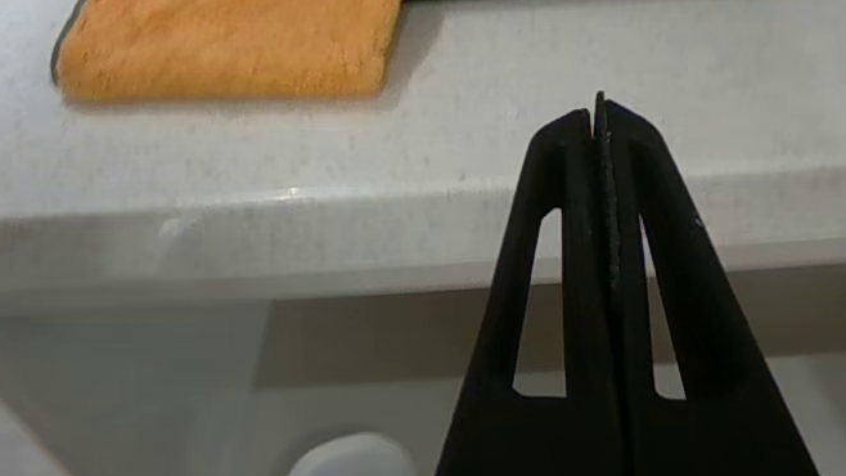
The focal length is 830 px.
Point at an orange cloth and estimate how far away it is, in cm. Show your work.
Pixel: (242, 9)
Opposite edges: (74, 10), (400, 13)
Size in the image = √((400 − 74)² + (13 − 10)²) = 326 px
Physical size ≈ 14.9 cm
Distance = focal length × physical size ÷ size in the image = 830 × 14.9 ÷ 326 = 37.9 cm
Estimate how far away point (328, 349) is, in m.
0.698
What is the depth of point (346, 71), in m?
0.350
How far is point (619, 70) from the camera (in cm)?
36.3
